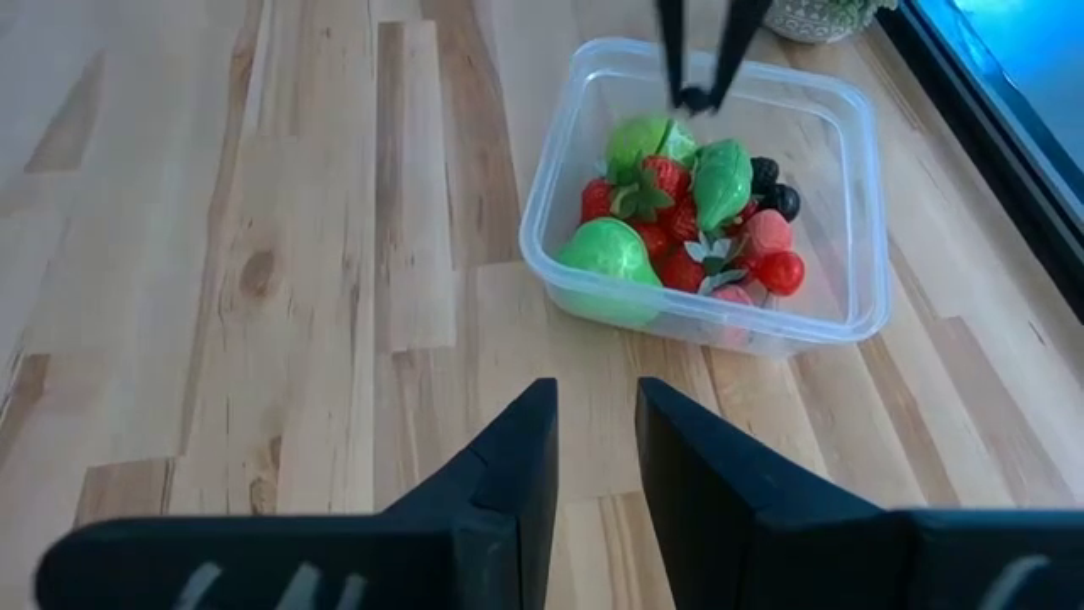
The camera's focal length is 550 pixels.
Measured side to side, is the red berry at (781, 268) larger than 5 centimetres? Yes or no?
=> No.
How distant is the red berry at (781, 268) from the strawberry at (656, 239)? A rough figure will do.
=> Around 7 centimetres.
